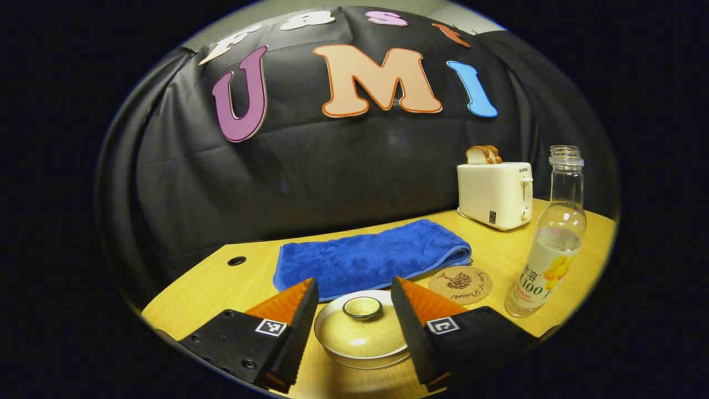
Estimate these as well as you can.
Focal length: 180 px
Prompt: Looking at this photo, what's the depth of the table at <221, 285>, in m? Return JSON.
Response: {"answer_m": 0.228}

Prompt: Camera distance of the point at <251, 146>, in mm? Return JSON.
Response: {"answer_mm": 396}

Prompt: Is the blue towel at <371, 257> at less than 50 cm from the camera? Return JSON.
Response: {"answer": true}

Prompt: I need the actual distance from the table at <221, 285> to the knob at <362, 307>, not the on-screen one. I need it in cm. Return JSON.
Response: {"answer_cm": 28.6}

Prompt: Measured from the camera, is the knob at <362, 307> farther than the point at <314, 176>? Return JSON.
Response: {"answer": false}

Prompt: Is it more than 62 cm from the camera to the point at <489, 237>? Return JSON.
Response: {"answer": false}

